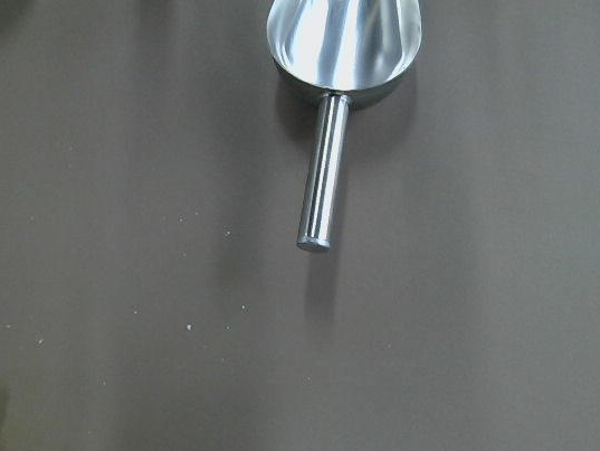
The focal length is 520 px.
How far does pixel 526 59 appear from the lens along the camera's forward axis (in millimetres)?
357

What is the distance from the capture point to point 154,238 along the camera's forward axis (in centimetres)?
34.2

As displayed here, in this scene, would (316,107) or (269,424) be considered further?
(316,107)

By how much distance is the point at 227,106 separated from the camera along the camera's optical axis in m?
0.359

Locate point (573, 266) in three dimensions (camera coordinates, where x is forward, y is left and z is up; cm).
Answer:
(32.9, -17.4, -2.6)

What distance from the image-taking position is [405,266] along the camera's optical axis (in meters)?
0.333

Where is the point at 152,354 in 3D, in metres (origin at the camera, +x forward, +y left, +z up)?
(0.328, 0.094, -0.082)

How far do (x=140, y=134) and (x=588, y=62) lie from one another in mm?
310

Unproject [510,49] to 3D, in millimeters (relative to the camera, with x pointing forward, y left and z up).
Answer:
(359, -144, 120)

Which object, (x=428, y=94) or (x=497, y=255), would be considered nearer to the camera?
(x=497, y=255)

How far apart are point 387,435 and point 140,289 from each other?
0.596 feet

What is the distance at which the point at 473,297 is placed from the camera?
327mm

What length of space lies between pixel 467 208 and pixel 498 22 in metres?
0.135

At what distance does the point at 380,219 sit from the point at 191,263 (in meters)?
0.127

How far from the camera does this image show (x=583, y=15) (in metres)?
0.362

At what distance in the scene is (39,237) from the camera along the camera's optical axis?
1.133 ft

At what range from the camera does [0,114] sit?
364 millimetres

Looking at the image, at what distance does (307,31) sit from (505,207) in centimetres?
17.1

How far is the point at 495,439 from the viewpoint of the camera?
1.017 feet

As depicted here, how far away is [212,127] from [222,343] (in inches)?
5.74

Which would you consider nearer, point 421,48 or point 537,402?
point 537,402
